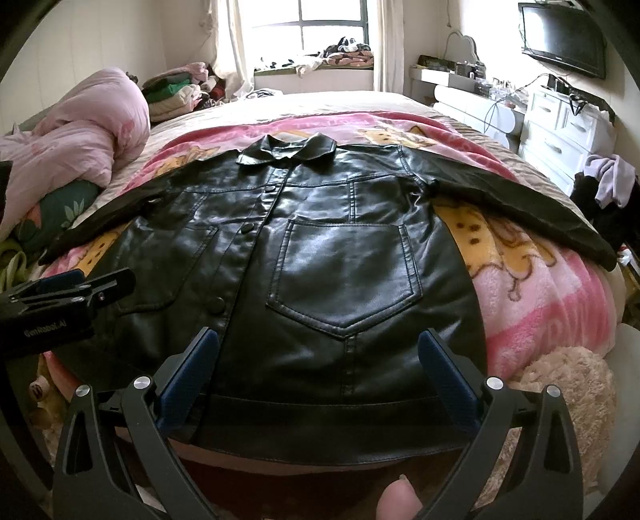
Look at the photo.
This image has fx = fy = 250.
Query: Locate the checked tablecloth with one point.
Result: There isn't a checked tablecloth in this view.
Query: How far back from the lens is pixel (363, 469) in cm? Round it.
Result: 11 centimeters
